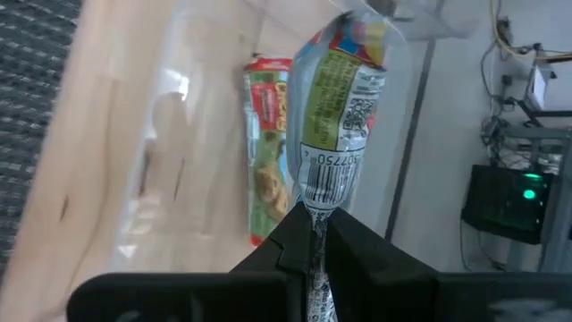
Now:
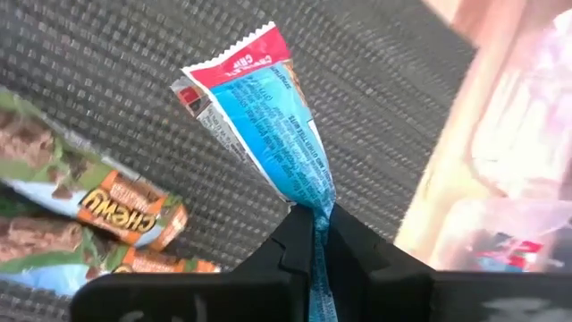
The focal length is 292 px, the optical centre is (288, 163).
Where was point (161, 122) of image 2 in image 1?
out of view
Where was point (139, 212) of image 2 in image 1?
out of view
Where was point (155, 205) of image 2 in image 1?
out of view
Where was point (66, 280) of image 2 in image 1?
out of view
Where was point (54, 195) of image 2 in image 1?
out of view
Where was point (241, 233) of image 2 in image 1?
out of view
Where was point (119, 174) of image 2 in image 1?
out of view
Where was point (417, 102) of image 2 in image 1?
out of view
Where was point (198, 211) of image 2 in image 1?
out of view
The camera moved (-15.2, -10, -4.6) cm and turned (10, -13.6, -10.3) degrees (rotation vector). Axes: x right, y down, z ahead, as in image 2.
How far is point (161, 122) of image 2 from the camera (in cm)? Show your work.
In image 1: out of view, so can't triangulate
Depth ~ 16.4 cm
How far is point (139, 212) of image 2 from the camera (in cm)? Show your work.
In image 1: out of view, so can't triangulate
Depth ~ 14.4 cm
